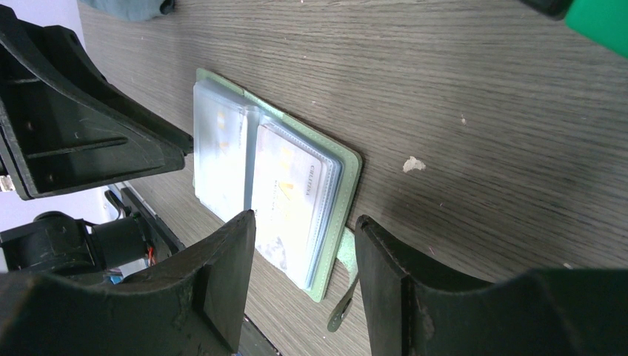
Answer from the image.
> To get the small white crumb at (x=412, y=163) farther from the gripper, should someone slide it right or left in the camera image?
right
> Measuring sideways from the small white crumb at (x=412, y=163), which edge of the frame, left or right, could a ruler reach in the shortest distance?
right
